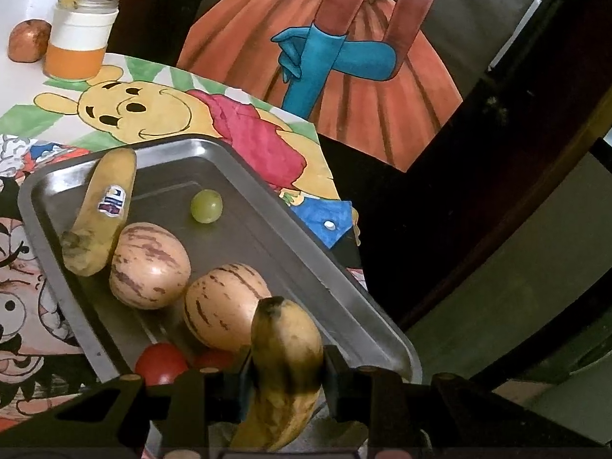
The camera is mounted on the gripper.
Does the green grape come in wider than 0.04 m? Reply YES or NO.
NO

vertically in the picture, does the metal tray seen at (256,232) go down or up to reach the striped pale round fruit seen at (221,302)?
down

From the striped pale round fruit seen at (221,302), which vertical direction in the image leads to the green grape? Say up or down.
up

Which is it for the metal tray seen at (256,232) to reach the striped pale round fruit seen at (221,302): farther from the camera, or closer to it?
closer

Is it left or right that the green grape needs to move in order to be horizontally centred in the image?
right

